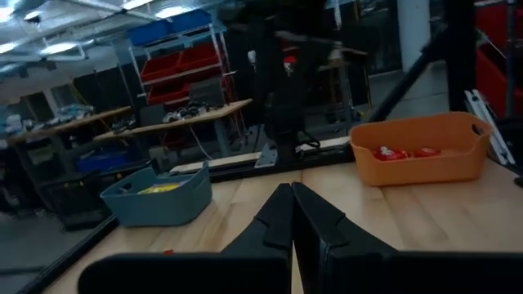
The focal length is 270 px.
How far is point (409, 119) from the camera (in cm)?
51.1
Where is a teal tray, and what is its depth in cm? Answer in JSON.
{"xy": [172, 207], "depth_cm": 47.2}
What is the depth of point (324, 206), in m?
0.081
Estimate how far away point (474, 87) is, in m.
0.495
